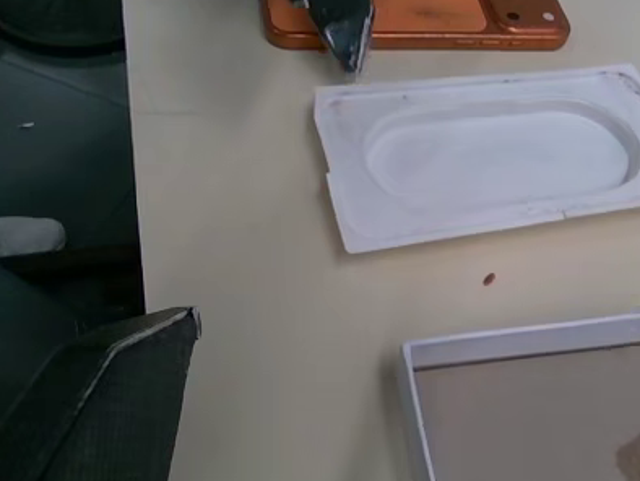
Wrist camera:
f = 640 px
Input: If I'm looking through this camera, how far away is pixel <561, 340>?
Output: It's about 0.22 m away.
Input: How far off is pixel <458, 207> from pixel <44, 397>?
Output: I'd say 0.22 m.
Input: Determine whether pixel <458, 207> is positioned at a distance of less than 0.21 m from the camera. Answer yes or no.
Output: No
Input: What's the camera depth reading for pixel <296, 33>?
Output: The depth is 0.30 m.
Input: distance from camera to pixel <410, 470>?
Output: Roughly 0.20 m.
Input: Depth check: is pixel <252, 218> in front of pixel <496, 31> from the camera's point of view? Answer yes or no.
Output: Yes
Input: How far into the scene is pixel <44, 397>, counting from the camera?
Output: Somewhere near 0.07 m.
